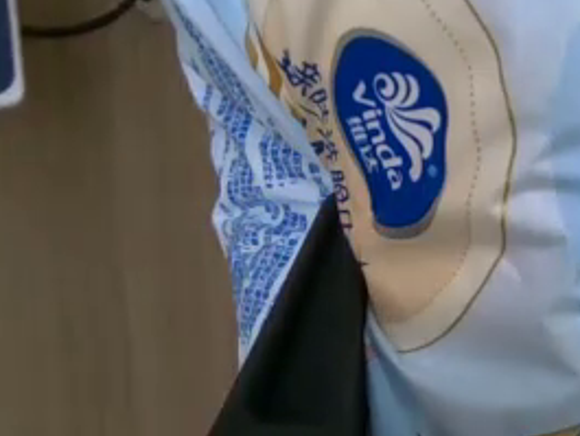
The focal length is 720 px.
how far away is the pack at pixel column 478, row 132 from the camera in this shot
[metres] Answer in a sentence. The pack at pixel column 478, row 132 lies at roughly 0.077 meters from the camera.
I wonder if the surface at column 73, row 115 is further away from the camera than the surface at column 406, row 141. yes
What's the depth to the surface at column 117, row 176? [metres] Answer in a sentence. In camera coordinates, the surface at column 117, row 176 has a depth of 0.407 meters.
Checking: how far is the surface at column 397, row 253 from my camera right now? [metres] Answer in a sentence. Seen from the camera, the surface at column 397, row 253 lies at a depth of 0.085 meters.
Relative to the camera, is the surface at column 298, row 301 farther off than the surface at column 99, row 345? no
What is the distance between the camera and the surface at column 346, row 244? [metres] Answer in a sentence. Measured from the camera, the surface at column 346, row 244 is 0.102 meters away.
